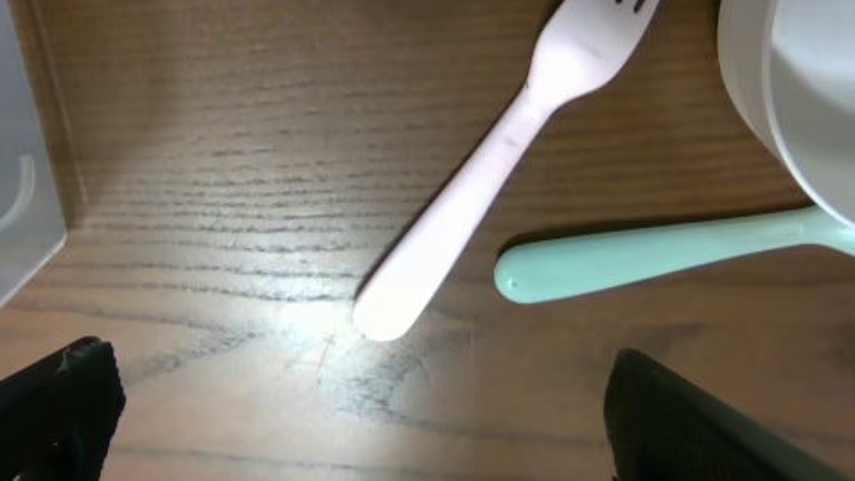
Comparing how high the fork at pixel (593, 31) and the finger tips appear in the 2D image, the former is higher.
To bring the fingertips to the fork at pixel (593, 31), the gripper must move 6.9 cm right, 4.0 cm up and 10.0 cm forward.
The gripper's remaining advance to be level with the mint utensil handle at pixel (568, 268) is 9.8 cm.
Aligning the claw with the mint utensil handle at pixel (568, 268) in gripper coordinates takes 7.3 cm right and 4.0 cm down.
